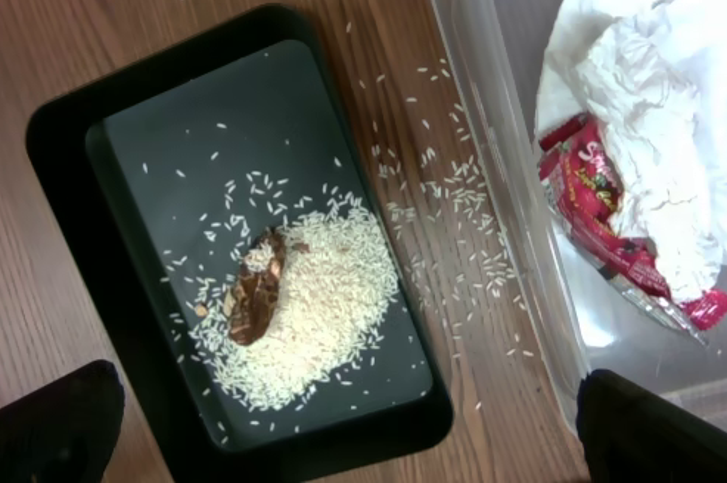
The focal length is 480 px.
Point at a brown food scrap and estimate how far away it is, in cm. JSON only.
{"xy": [251, 301], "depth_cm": 29.3}
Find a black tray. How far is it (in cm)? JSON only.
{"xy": [241, 78], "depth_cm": 29.6}
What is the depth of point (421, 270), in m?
0.307
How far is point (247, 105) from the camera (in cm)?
29.9
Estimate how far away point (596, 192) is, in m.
0.266
